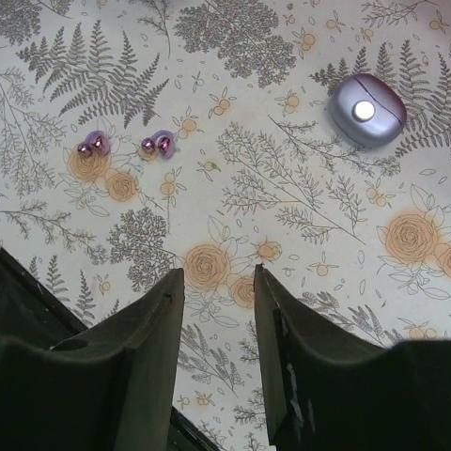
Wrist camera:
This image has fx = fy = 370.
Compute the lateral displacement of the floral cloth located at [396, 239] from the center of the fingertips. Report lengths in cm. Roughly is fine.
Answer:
14 cm to the right
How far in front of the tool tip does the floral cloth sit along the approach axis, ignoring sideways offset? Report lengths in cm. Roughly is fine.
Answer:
11 cm
